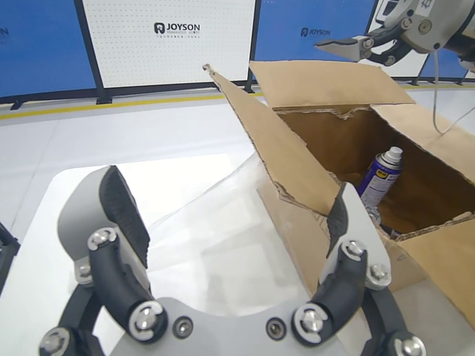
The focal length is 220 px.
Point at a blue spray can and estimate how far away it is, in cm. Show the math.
Position in the image: (384, 173)
Edges: (369, 167), (392, 183)
Span in the image = sqrt((392 - 369)^2 + (183 - 167)^2) = 28 px
True span: about 4.3 cm
Distance from the camera = focal length * true span / span in the image = 220 * 4.3 / 28 = 33.8 cm
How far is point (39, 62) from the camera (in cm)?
169.5
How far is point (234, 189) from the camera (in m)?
0.423
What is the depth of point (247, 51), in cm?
223.2
